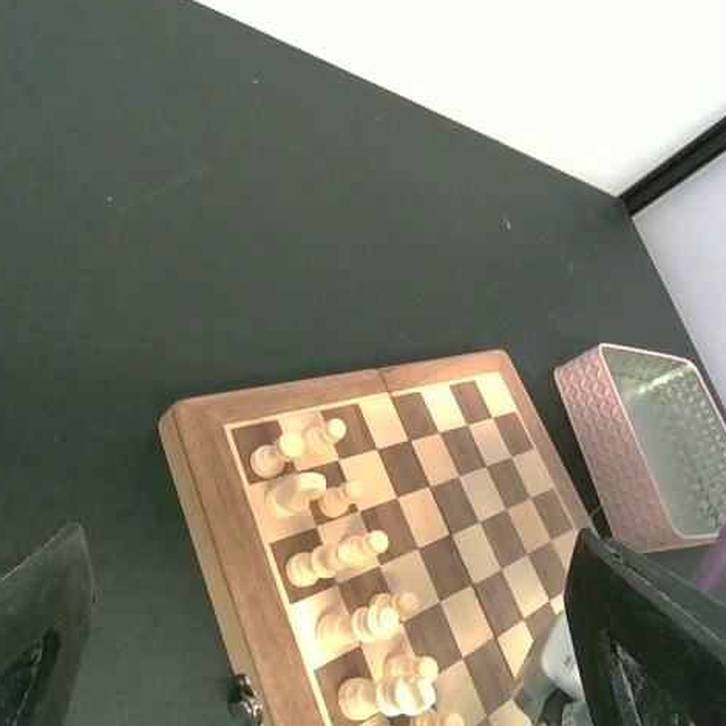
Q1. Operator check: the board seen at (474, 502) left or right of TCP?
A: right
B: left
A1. A

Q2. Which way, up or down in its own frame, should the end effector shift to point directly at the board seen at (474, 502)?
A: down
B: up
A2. A

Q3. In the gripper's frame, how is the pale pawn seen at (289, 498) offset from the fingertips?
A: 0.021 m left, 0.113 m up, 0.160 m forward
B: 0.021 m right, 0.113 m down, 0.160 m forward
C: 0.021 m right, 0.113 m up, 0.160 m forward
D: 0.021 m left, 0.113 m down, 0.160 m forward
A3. D

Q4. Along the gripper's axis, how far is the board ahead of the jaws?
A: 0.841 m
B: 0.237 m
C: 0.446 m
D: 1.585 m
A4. B

